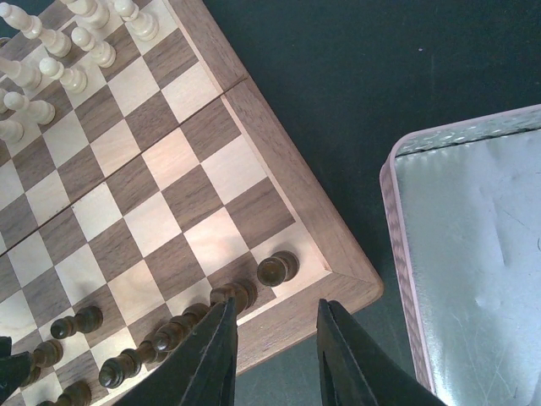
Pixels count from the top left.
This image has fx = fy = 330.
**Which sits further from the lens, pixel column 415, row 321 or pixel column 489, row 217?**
Pixel column 489, row 217

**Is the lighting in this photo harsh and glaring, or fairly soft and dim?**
The lighting is fairly soft and dim.

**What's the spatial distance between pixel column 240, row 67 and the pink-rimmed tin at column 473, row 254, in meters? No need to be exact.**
0.17 meters

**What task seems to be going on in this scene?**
Handling chess pieces

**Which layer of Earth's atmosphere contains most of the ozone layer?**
The stratosphere

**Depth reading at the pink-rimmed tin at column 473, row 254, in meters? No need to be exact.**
0.18 meters

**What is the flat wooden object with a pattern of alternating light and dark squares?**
It is a wooden chessboard.

